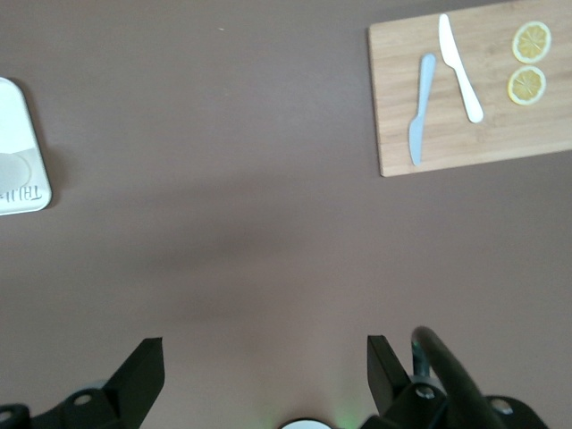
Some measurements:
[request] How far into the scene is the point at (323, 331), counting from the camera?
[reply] 662 mm
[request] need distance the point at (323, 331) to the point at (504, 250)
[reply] 364 mm
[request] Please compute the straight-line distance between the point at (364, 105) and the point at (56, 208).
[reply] 560 mm
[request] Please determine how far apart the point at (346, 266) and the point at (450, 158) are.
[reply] 258 mm
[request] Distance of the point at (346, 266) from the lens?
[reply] 632 mm
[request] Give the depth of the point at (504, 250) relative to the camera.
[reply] 627 mm
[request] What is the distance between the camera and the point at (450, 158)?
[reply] 578 mm
